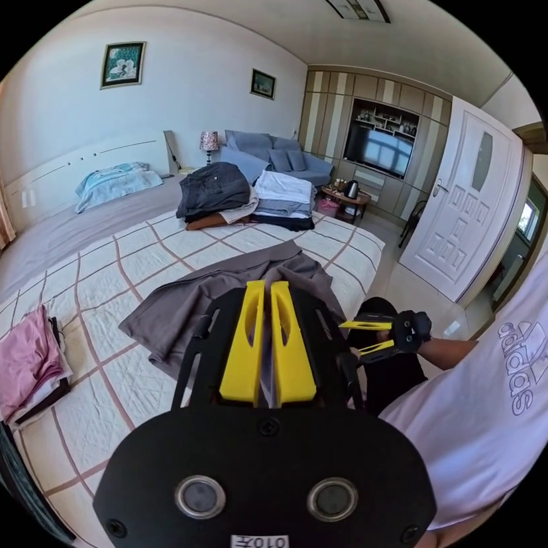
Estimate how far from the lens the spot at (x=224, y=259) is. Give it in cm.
62.7 cm
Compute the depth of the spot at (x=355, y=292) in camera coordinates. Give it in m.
0.608 m
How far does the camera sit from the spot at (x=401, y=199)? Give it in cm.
311.5 cm
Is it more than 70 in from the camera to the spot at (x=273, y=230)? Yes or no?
No
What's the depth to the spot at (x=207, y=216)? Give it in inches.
30.2 in
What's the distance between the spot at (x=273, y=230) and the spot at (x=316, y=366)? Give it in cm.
80.5 cm
